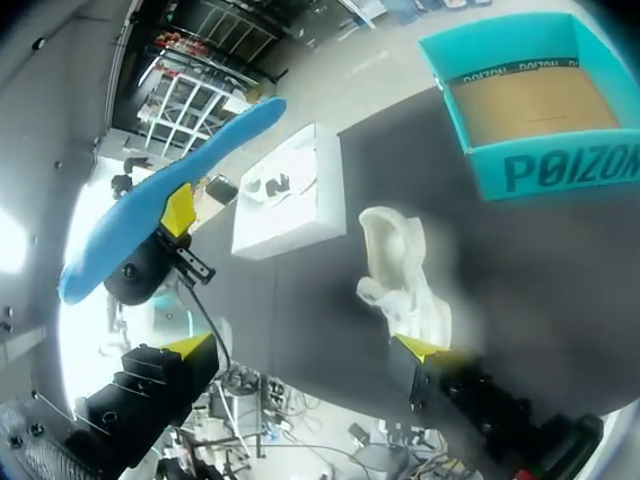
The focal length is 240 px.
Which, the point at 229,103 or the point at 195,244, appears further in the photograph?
the point at 229,103

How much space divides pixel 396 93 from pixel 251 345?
1799 mm

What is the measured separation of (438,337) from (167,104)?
4543 mm

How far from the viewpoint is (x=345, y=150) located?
23.62 inches

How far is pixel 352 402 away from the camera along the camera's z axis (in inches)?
16.61

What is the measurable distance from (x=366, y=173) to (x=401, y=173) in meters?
0.094

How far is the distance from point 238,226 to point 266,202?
121mm

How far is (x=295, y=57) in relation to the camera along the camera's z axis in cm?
288.3

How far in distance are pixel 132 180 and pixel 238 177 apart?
2.538 metres

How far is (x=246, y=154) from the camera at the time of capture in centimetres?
306.4

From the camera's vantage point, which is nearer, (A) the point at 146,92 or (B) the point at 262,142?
(B) the point at 262,142

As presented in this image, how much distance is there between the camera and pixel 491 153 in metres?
0.219

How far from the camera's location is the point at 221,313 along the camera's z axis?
918 mm

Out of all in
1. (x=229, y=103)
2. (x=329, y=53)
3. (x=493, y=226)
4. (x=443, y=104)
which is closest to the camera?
(x=493, y=226)

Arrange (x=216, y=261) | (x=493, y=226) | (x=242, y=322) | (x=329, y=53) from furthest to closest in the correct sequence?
(x=329, y=53), (x=216, y=261), (x=242, y=322), (x=493, y=226)

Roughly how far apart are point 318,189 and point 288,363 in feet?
1.494

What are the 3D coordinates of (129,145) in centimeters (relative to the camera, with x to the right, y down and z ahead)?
(-384.0, -201.0, 342.2)

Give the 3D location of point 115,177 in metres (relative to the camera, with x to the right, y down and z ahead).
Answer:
(-3.752, -1.217, 3.103)

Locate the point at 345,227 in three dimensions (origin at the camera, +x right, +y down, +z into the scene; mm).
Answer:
(60, -29, 547)

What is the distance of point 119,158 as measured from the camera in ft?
10.718

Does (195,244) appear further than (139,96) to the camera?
No

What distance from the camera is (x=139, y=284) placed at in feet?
0.624

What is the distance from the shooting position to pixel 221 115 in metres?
3.595
